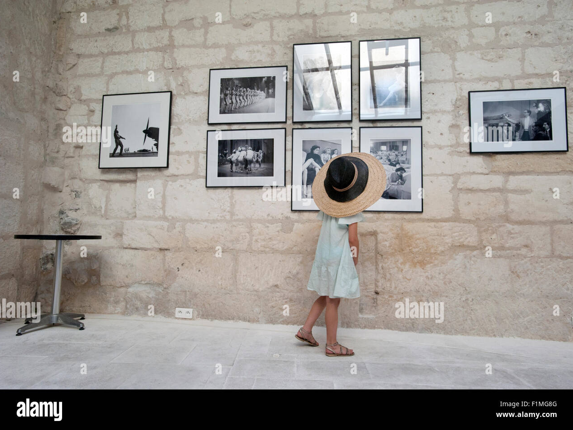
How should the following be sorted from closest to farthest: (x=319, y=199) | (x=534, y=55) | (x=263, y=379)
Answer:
(x=263, y=379), (x=319, y=199), (x=534, y=55)

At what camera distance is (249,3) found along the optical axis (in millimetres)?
3526

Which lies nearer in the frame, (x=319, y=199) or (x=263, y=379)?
(x=263, y=379)

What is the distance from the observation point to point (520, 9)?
3153 millimetres

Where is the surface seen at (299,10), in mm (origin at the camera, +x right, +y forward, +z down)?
(134, 3443, -2172)

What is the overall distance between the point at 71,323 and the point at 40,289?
3.20 ft

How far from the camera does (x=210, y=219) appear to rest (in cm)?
343

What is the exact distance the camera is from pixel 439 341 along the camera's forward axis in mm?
2860

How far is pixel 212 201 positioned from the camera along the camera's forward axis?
344cm

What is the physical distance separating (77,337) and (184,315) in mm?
939

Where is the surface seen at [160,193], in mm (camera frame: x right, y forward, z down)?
(-1375, 3522, -235)

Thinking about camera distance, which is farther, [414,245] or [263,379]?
[414,245]

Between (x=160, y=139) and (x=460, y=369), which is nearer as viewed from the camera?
(x=460, y=369)

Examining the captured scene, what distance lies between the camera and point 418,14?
328 cm

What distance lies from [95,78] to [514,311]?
5.00 meters

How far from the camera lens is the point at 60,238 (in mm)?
2931

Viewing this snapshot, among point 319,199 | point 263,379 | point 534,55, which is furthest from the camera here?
point 534,55

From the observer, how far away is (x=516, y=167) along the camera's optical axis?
3.07 m

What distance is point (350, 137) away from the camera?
3.27 meters

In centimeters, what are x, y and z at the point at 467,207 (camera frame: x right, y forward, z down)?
(174, 310, -7)

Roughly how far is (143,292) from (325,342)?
6.51 ft

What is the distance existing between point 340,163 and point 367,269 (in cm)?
126

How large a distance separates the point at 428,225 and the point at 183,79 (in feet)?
9.88
